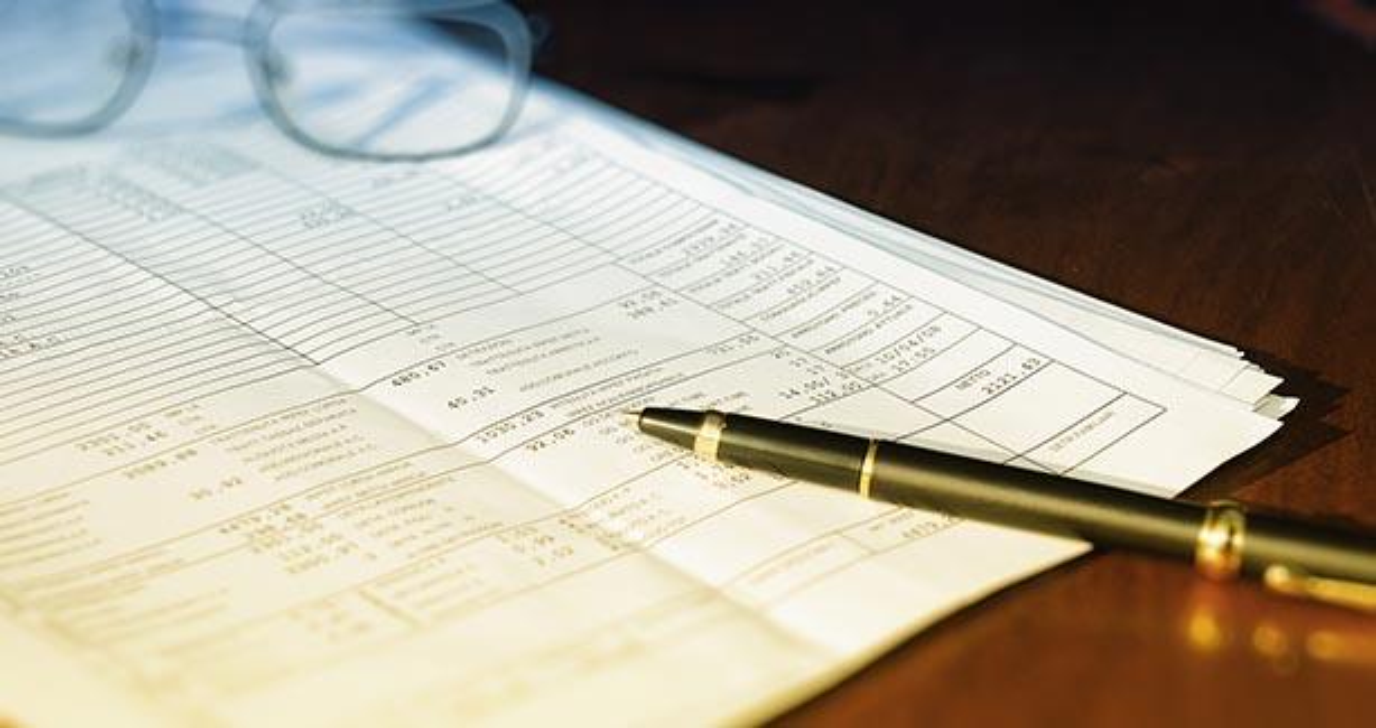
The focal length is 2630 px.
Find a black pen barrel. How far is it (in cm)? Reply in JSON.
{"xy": [1034, 500], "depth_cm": 37.5}
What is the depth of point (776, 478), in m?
0.392
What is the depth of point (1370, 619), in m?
0.361
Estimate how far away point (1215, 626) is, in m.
0.363
